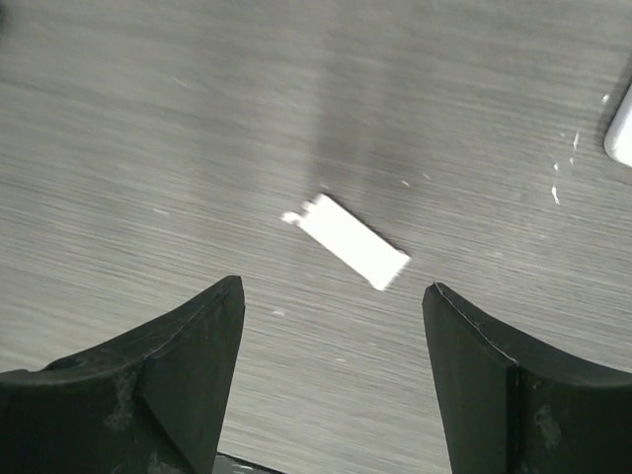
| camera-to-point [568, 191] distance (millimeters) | 212 |
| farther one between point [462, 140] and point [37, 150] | point [37, 150] |
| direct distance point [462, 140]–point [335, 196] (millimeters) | 74 |
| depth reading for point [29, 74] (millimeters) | 262 |
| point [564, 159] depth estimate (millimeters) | 208 |
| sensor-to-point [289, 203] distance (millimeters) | 249 |
